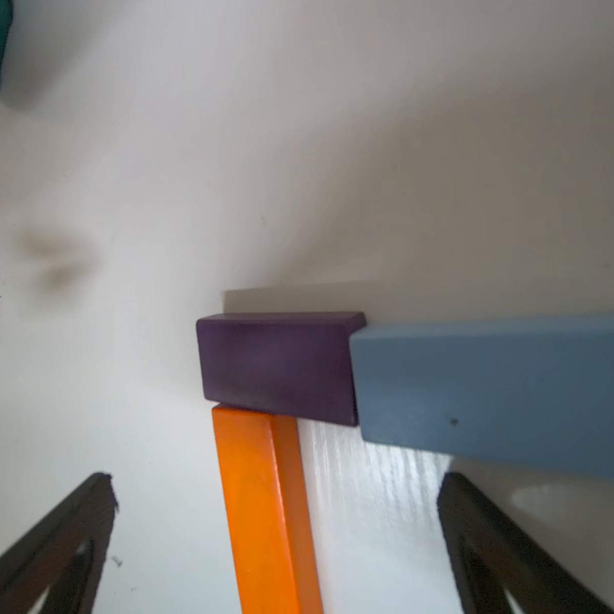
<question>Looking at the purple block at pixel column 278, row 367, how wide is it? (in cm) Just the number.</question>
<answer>3.1</answer>
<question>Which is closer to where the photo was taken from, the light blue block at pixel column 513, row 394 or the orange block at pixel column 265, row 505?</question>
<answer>light blue block</answer>
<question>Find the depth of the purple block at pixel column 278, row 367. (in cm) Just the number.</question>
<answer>11.2</answer>
